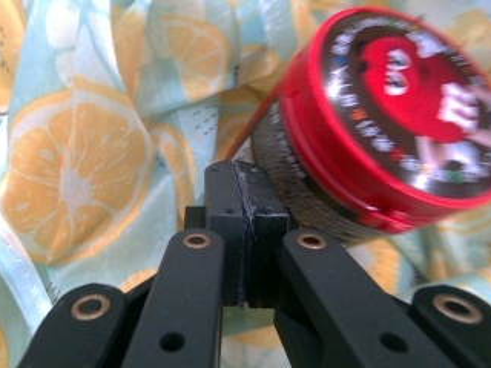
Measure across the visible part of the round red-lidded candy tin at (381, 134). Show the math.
Physical span ≈ 5.5 cm
Endpoints: (315, 40), (440, 218)
Span in pixels = √((440 - 315)² + (218 - 40)²) = 218 px
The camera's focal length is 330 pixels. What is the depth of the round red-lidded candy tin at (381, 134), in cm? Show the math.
Depth = focal length · physical span / span in pixels = 330 · 5.5 / 218 = 8.3 cm
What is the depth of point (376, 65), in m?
0.09
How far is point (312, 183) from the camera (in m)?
0.09
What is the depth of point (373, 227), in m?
0.09
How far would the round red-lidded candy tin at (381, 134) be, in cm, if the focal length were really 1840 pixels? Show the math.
Depth = focal length · physical span / span in pixels = 1840 · 5.5 / 218 = 46.4 cm
